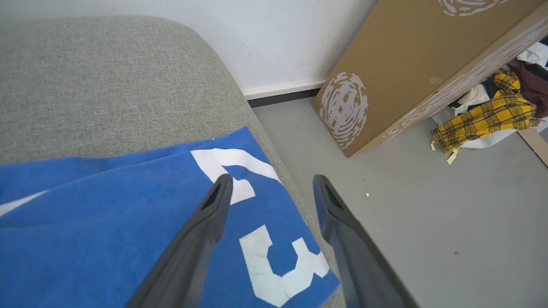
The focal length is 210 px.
What's the z-distance of point (220, 97) from the camera? 23.0 centimetres
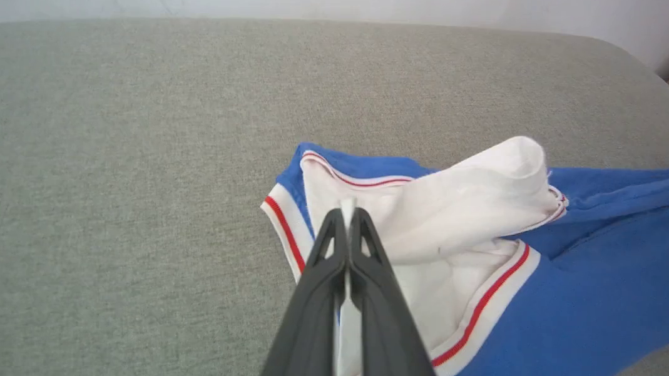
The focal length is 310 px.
What's the z-distance of point (26, 321) from the camera? 17.0 centimetres
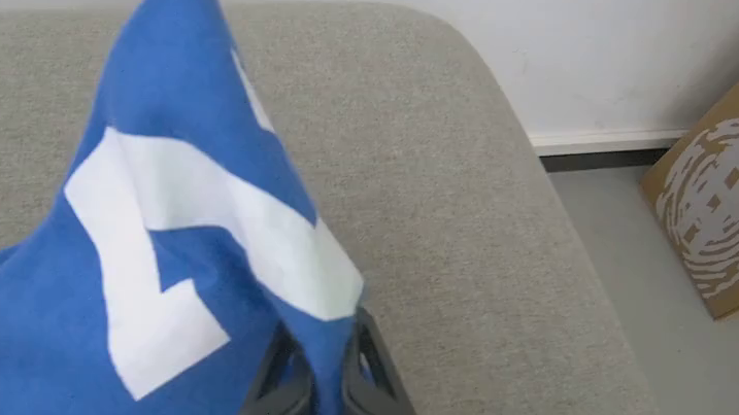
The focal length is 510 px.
What's the z-distance of point (511, 327) from the camera? 25.6 centimetres
